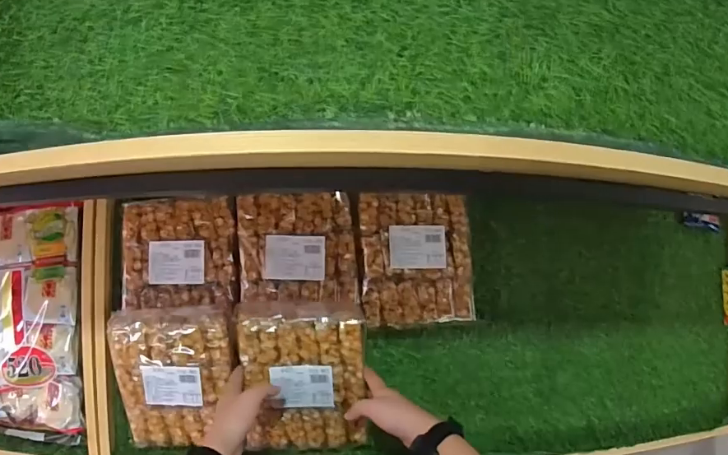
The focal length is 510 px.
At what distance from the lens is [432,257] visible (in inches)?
27.84

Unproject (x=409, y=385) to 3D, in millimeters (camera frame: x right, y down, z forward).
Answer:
(71, 234, 731)

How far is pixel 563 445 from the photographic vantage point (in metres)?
0.710

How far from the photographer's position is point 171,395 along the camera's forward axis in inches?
24.04

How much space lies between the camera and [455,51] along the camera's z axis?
0.399 meters

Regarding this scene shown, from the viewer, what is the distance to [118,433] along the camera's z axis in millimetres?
650

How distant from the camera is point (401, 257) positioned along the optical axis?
2.281 ft

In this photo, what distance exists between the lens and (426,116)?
391mm

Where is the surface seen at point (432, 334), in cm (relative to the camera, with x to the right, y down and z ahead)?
(10.6, 16.0, 75.6)

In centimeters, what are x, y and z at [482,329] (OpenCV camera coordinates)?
(18.7, 15.4, 76.2)

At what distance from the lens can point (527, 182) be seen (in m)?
0.781

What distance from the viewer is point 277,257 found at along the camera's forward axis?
2.187 ft
